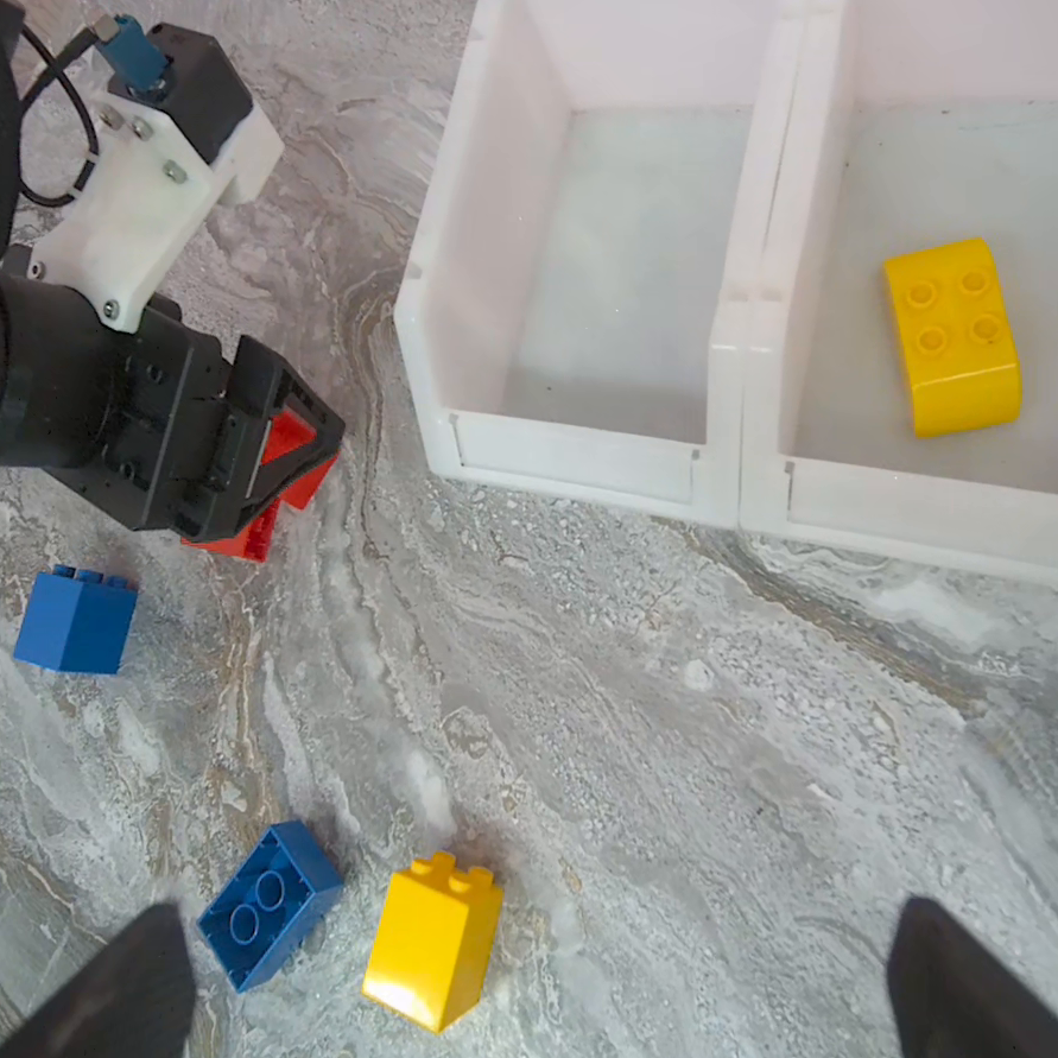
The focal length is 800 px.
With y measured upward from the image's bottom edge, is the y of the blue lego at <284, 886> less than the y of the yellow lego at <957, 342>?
yes
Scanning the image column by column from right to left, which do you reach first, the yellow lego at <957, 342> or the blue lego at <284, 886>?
the yellow lego
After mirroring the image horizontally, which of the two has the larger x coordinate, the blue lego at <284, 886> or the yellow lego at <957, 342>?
the blue lego
